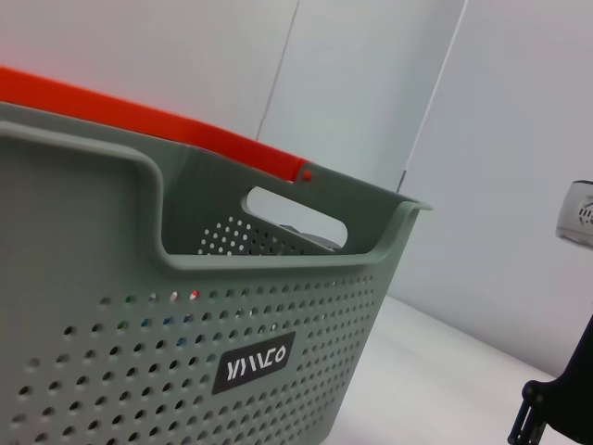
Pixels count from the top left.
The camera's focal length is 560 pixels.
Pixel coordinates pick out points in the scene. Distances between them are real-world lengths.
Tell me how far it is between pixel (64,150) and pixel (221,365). About 13.2 cm.
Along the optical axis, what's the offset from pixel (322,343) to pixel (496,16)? About 52.4 cm.
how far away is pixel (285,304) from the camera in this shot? About 28.1 cm.
